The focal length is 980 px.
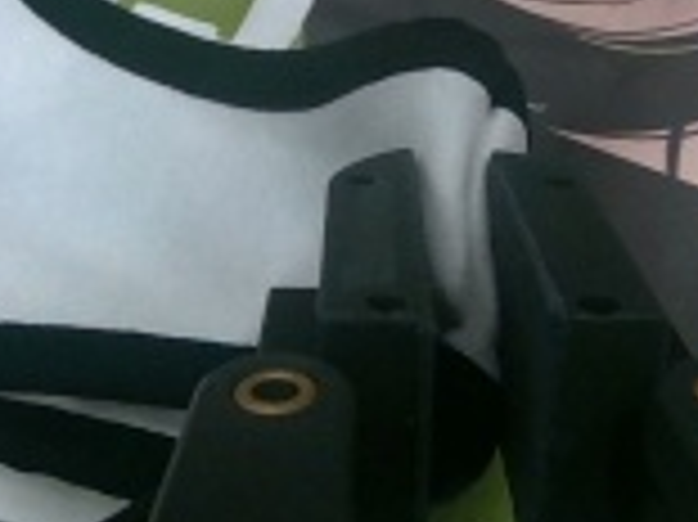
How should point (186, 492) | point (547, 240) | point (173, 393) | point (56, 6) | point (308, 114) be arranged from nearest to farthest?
point (186, 492), point (547, 240), point (173, 393), point (308, 114), point (56, 6)

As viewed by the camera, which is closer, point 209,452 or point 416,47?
point 209,452

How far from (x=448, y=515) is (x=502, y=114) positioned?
0.163ft

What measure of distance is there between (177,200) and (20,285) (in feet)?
0.073

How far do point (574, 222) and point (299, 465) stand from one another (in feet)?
0.124

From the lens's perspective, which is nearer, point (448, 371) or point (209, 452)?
point (209, 452)

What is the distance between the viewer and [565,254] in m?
0.082

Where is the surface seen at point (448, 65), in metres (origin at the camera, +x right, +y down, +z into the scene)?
(0.013, -0.026, 0.126)

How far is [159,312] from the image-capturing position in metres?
0.116

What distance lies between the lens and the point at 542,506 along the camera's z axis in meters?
0.078

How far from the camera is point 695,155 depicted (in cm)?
12.9

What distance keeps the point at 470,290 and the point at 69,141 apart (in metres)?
0.069

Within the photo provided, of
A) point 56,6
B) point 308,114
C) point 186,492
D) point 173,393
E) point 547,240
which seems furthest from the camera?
point 56,6

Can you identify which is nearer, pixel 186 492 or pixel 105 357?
pixel 186 492

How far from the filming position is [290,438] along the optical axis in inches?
2.59

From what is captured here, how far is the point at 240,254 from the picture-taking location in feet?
0.388

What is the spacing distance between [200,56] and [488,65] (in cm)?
4.3

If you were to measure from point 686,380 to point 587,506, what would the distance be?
1.3 centimetres

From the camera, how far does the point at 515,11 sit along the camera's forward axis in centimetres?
14.2

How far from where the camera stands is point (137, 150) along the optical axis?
134 millimetres

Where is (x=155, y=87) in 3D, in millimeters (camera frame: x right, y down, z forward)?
(-28, -25, 142)

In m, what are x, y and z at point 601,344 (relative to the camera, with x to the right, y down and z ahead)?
(0.019, 0.006, 0.073)

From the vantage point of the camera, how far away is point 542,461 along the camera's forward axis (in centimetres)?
7.7
